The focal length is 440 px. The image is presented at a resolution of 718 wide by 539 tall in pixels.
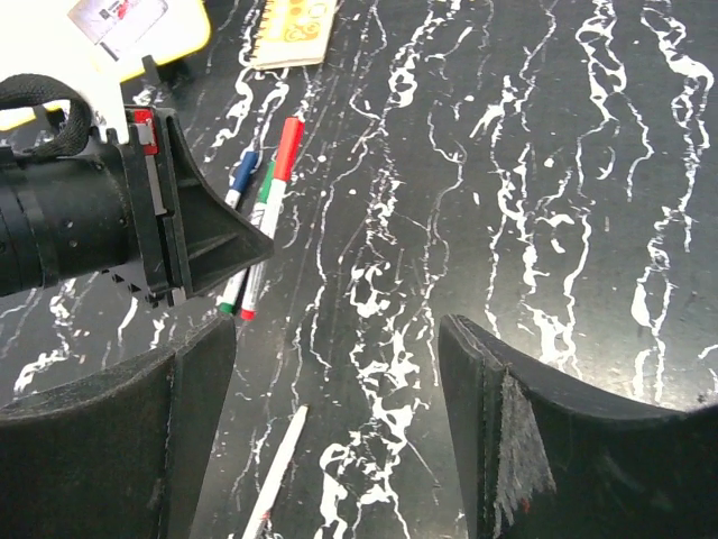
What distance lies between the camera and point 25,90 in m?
0.160

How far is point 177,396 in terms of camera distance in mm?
99

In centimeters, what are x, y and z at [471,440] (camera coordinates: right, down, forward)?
(2.8, 4.2, 11.1)

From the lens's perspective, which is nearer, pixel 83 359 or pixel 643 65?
pixel 643 65

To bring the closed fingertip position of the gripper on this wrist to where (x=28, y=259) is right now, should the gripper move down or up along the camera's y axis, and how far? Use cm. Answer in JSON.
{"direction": "up", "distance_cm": 2.2}

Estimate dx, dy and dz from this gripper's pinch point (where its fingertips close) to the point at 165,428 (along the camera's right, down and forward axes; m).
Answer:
(-0.033, 0.016, -0.057)

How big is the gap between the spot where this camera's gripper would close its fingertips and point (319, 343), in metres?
0.191

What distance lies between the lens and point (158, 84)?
1.629ft

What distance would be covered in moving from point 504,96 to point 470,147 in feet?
0.177

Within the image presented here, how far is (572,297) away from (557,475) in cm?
25.3

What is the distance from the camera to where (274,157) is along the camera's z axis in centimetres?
41.0

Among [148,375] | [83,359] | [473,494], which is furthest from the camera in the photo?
[83,359]

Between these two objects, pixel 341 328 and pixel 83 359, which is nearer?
pixel 341 328

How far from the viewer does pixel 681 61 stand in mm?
324

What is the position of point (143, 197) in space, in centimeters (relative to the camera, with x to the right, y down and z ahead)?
(-10.0, -3.5, 20.1)

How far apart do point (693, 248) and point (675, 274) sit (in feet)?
0.069

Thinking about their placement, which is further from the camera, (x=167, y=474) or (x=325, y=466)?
(x=325, y=466)

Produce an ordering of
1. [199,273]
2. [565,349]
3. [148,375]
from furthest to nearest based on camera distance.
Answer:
1. [565,349]
2. [199,273]
3. [148,375]

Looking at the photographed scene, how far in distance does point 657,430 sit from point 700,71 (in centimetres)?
38.4

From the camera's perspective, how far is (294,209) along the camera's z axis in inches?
15.12

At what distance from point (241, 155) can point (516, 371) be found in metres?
0.387

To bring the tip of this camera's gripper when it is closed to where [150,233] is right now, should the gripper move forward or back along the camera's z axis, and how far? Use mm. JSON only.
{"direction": "forward", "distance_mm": 59}

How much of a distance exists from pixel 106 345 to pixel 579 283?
395 millimetres

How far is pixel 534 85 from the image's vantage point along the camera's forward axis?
0.354 meters

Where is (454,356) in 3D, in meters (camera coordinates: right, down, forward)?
(0.027, 0.024, 0.127)

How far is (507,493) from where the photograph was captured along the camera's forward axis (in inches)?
3.43

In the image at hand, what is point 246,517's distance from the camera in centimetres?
30.8
